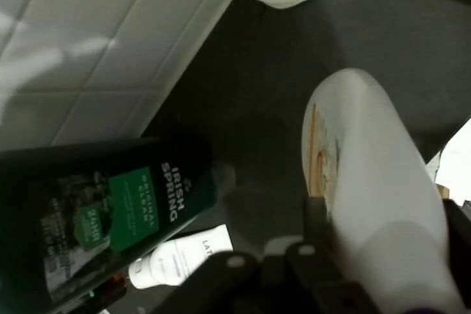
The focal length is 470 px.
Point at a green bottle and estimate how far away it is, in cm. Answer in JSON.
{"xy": [13, 225], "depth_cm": 21.6}
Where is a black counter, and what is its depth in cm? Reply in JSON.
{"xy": [399, 25], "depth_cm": 35.4}
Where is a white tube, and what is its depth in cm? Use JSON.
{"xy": [168, 263], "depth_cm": 43.9}
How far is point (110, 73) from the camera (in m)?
0.329
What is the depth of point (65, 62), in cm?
28.4
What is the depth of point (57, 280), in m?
0.236
